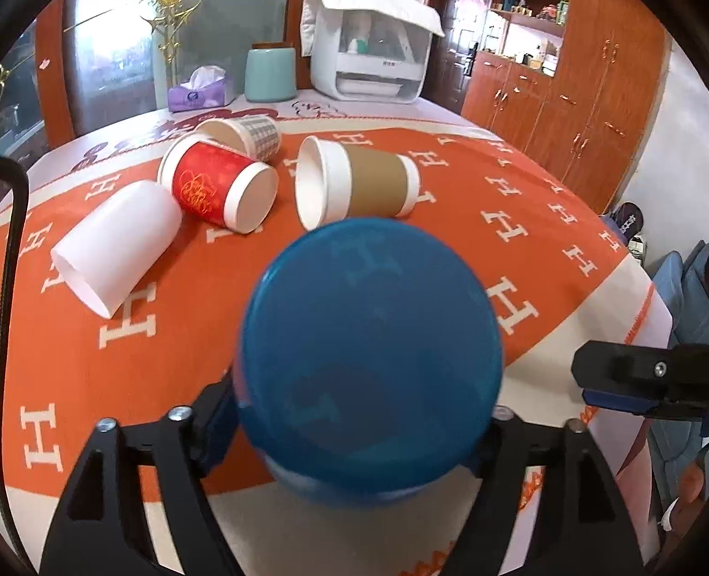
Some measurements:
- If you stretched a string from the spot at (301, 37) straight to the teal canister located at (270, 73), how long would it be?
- The distance separating the spot at (301, 37) and the teal canister located at (270, 73) is roughly 196 mm.
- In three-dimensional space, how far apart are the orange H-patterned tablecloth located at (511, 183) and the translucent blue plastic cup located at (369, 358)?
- The Euclidean distance from the orange H-patterned tablecloth located at (511, 183) to the translucent blue plastic cup located at (369, 358) measures 423 mm.
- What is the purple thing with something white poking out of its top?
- A tissue box
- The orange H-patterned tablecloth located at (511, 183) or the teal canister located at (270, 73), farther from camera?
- Of the orange H-patterned tablecloth located at (511, 183) and the teal canister located at (270, 73), the one with the larger depth is the teal canister.
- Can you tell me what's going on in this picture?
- A black gripper is around a translucent blue cup over a table with a patterned cloth, with several paper cups lying on their sides behind it.
